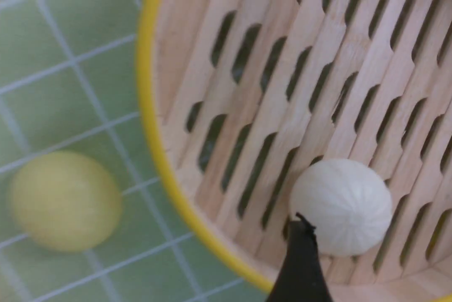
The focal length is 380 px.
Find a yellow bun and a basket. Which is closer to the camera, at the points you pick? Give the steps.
Yellow bun: pixel (63, 194), depth ≈ 19.5 cm
Basket: pixel (408, 95), depth ≈ 21.8 cm
Depths: 19.5 < 21.8
Closer to the camera: yellow bun
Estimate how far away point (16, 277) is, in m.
0.230
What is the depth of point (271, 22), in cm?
19.9
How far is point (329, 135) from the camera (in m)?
0.212
